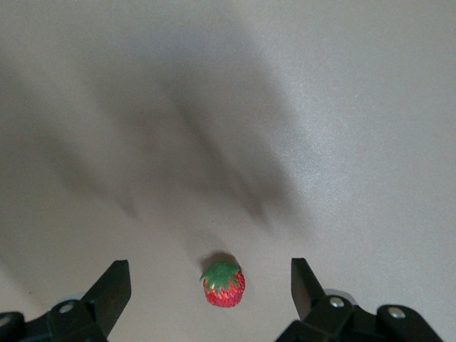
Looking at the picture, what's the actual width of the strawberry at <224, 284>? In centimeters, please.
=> Best guess: 2.8 cm.
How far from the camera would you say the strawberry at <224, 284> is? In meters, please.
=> Looks like 0.185 m.
